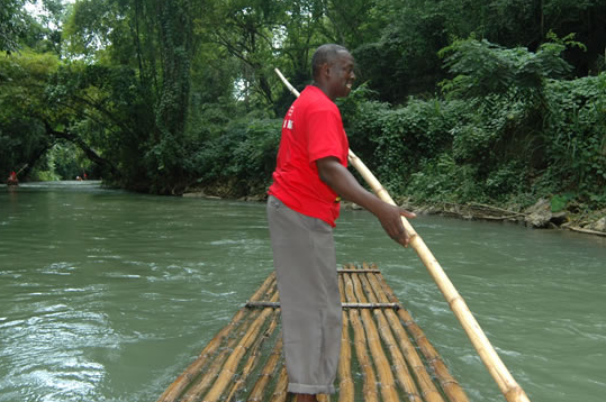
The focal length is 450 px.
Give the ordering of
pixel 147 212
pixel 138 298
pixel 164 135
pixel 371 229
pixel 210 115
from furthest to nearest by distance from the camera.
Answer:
pixel 210 115 → pixel 164 135 → pixel 147 212 → pixel 371 229 → pixel 138 298

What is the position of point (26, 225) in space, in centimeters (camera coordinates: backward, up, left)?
(-752, -39, 452)

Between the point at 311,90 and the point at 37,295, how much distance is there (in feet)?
9.72

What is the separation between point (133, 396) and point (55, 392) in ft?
1.15

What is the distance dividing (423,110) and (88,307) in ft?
31.2

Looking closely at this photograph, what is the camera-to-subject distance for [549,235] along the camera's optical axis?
20.4 ft

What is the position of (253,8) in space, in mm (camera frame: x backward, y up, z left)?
(-17658, 7648, 1956)

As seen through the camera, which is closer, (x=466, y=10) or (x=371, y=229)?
(x=371, y=229)

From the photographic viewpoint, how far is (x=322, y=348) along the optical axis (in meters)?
1.56

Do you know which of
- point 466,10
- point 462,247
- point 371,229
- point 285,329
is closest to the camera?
point 285,329

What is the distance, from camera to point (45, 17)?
959 inches

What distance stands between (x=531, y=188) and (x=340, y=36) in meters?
11.0

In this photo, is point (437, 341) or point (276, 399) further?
point (437, 341)

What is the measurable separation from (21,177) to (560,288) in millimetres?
31937

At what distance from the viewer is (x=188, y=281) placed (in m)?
3.92

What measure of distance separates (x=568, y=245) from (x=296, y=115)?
5.12 m

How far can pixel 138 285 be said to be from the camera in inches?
148

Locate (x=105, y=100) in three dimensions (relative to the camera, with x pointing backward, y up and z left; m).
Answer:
(-18.21, 4.06, 7.95)

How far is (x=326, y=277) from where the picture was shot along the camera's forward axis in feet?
5.11

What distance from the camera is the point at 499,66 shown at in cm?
694

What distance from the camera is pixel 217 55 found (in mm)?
20932

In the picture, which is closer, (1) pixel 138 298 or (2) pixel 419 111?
(1) pixel 138 298

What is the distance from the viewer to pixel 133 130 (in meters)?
18.8
